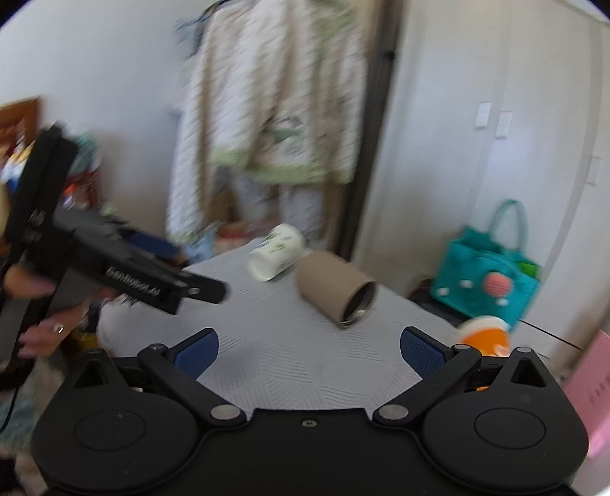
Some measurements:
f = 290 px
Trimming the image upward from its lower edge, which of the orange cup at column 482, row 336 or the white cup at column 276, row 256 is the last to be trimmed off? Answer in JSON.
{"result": "the white cup"}
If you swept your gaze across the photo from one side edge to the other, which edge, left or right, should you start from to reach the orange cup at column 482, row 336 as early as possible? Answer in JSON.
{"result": "right"}
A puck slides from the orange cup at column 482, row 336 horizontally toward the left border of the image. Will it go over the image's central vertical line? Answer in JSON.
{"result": "yes"}
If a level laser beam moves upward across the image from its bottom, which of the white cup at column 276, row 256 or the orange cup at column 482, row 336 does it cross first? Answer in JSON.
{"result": "the orange cup"}
